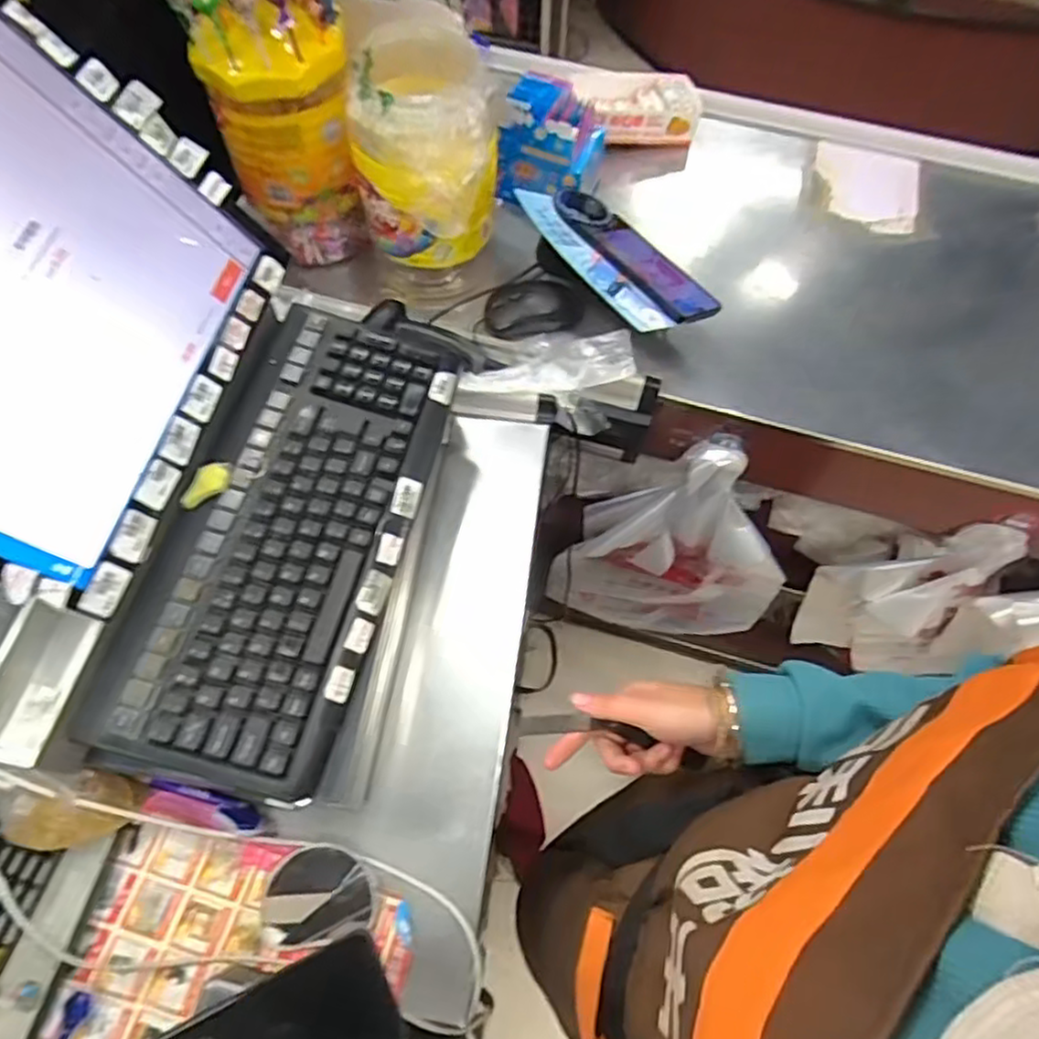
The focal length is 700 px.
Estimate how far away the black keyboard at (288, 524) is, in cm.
54.8
